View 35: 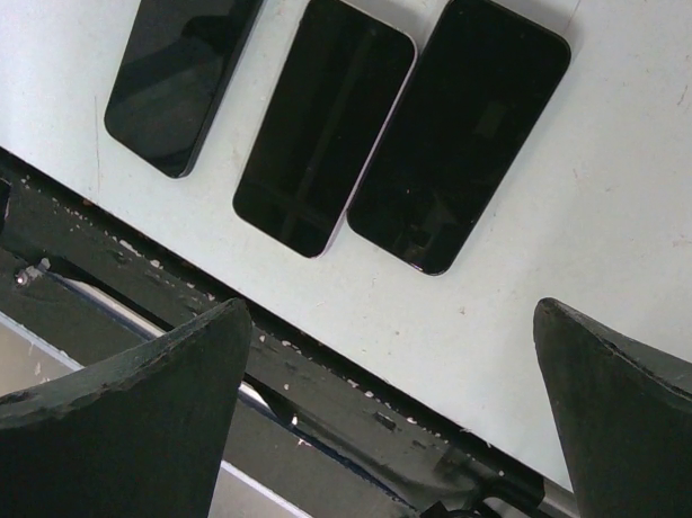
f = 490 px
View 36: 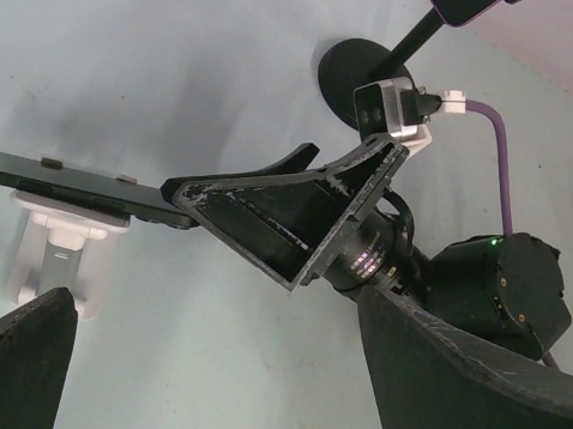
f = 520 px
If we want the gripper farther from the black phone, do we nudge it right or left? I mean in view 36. right
